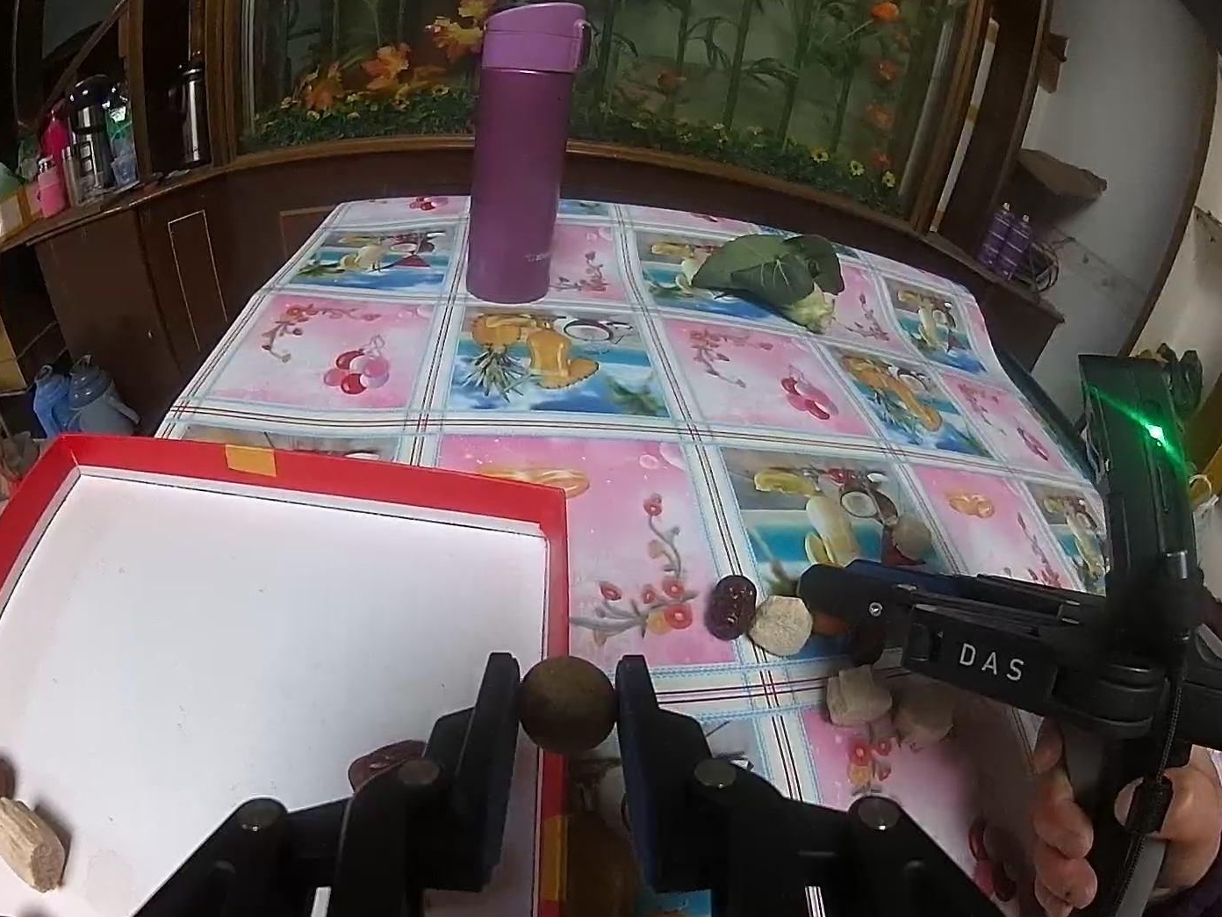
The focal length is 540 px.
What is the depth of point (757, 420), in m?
0.31
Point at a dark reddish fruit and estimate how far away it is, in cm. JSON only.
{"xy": [730, 608], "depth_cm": 20.3}
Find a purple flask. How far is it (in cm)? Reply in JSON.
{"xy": [511, 143], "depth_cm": 27.9}
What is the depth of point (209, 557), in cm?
18.7
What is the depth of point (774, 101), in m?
0.94
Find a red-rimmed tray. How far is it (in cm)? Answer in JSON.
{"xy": [175, 631], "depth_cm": 16.3}
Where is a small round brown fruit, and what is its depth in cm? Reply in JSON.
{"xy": [564, 695], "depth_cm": 11.0}
